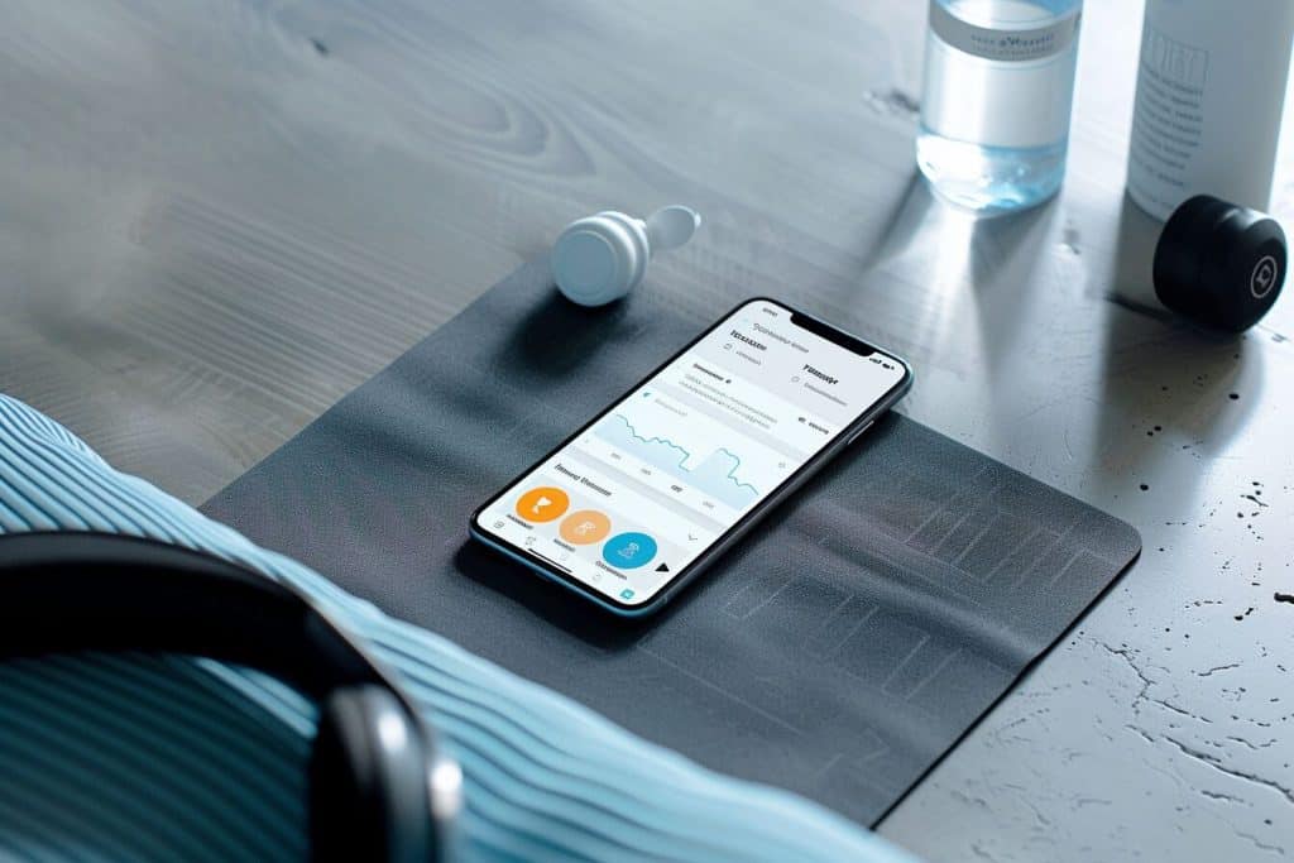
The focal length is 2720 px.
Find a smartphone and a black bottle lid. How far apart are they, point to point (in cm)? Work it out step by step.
Smartphone: at (691, 456), depth ≈ 93.2 cm
Black bottle lid: at (1220, 263), depth ≈ 97.0 cm
Gap across the image ≈ 20.1 cm
Depth gap = 97.0 − 93.2 = 3.8 cm
Distance = √(gap across the image² + depth gap²) = √(20.1² + 3.8²) = 20.5 cm
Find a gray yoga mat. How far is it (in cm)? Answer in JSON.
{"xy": [761, 624], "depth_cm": 88.7}
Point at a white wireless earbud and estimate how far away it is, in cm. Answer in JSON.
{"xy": [614, 252], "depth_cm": 99.3}
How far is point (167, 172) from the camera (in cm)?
108.6
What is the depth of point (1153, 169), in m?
1.032
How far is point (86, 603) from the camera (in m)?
0.756
